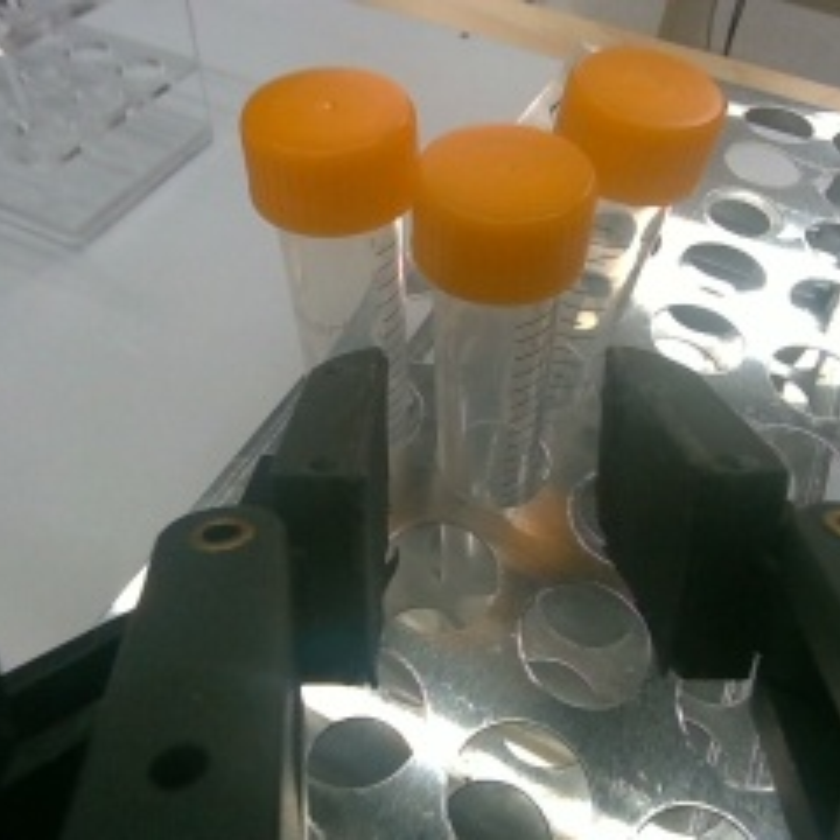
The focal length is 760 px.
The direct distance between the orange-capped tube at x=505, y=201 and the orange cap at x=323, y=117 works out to 2.4 centimeters.
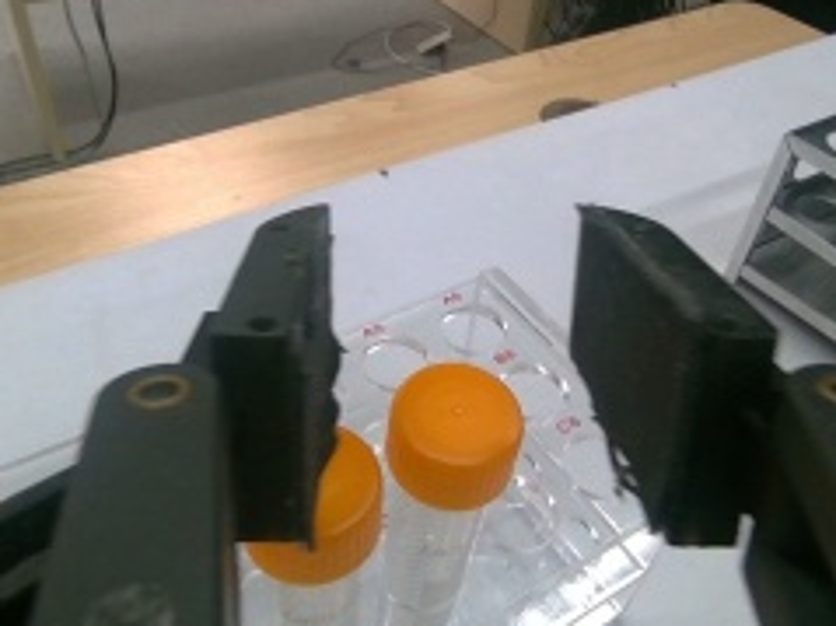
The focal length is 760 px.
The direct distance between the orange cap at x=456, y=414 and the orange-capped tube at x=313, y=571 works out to 3.2 centimeters.
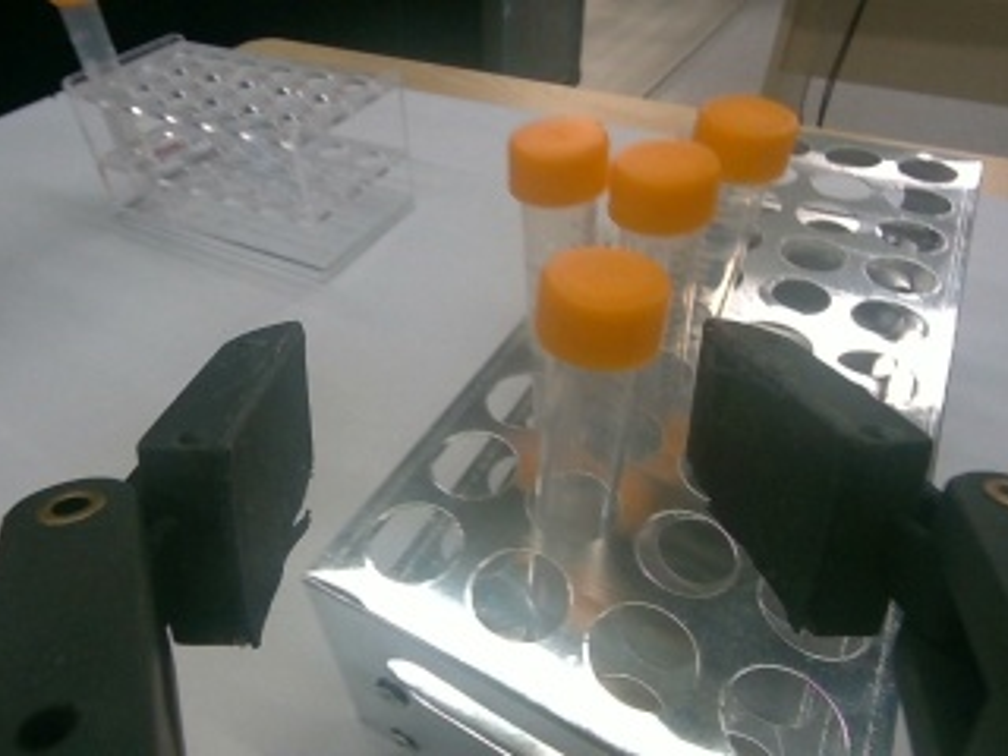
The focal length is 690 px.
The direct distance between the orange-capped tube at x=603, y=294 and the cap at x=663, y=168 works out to 4.2 centimeters.
